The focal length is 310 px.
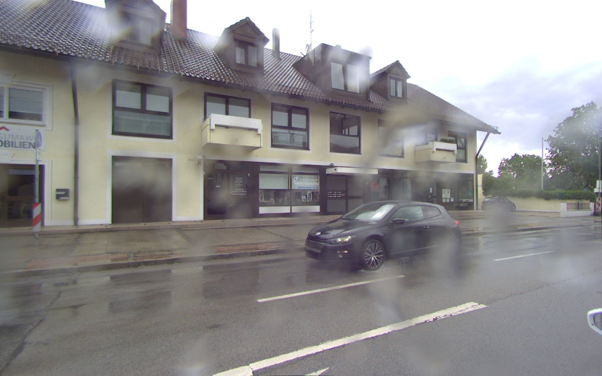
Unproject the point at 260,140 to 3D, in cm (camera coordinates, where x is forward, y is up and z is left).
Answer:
(1508, 234, 208)

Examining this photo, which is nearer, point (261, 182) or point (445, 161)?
point (261, 182)

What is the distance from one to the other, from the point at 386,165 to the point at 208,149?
1074 centimetres

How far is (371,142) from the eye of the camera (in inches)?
729

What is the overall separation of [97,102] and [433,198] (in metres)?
19.9

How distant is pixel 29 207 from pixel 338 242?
8.15 m

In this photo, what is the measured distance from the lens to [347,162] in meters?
17.6

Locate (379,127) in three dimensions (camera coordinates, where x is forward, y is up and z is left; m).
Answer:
(19.40, 3.81, -4.78)

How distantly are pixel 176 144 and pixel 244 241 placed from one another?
6261 mm

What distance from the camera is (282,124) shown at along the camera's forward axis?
627 inches

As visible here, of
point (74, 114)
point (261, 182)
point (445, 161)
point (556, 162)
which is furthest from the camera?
point (556, 162)

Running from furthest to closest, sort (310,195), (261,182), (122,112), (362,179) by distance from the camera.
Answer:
(362,179)
(310,195)
(261,182)
(122,112)

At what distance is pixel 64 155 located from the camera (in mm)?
11345

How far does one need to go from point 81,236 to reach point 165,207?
378cm

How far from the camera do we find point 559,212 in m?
24.1

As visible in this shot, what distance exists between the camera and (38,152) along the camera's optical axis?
11.0 metres

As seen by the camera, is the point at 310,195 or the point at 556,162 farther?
the point at 556,162

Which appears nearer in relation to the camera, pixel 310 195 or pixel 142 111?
pixel 142 111

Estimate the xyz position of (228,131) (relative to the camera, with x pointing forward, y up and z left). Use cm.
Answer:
(1305, 239, 316)

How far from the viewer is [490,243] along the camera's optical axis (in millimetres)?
8636

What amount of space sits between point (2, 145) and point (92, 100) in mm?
3133

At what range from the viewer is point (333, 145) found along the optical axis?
68.5 feet

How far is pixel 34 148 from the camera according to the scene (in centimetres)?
1094
